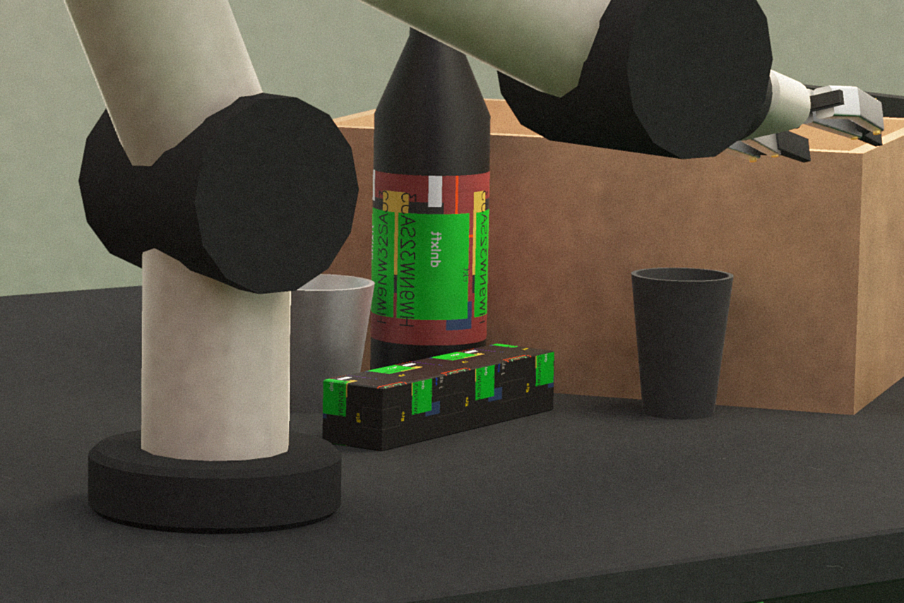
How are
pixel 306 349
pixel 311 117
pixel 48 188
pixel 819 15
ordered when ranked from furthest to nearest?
pixel 48 188, pixel 819 15, pixel 306 349, pixel 311 117

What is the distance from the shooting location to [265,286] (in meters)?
1.886

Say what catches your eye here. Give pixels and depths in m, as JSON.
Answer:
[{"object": "cup", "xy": [680, 338], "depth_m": 2.249}]

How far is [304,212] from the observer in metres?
1.896

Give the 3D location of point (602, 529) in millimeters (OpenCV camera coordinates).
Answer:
(81, 124, 1919)

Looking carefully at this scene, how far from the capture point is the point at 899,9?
5.134 m

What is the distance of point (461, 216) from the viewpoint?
7.482 feet

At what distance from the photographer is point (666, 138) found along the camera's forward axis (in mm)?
1923

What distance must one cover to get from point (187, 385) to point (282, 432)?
0.062 m

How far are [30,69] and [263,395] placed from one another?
419.1cm

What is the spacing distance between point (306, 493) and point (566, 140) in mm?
261

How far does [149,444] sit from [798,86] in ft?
1.495

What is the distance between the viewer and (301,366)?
7.394 feet

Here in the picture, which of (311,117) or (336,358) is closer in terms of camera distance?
(311,117)

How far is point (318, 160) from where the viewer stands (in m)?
1.897

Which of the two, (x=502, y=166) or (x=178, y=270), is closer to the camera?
(x=178, y=270)

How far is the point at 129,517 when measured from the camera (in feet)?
6.230

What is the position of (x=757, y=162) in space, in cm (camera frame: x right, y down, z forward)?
(19.7, -9.0, 228.9)
